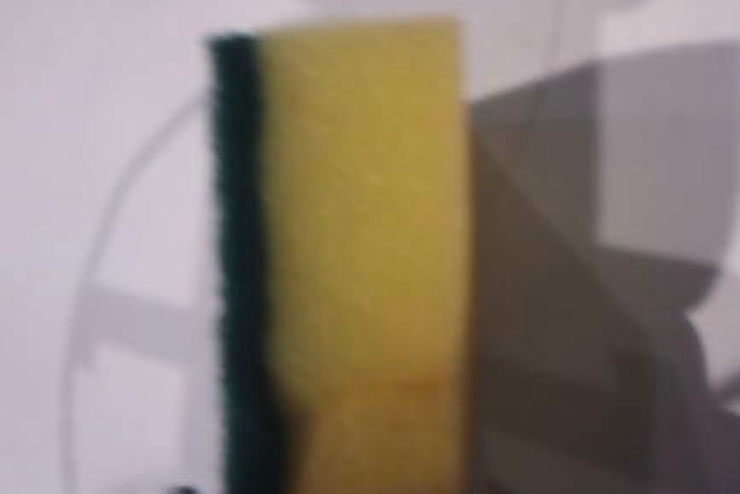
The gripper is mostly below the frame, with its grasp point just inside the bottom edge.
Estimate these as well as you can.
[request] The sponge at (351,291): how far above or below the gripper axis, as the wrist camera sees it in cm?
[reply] About 2.4 centimeters up.
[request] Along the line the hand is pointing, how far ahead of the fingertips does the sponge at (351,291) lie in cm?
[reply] The sponge at (351,291) is 0.8 centimeters ahead.
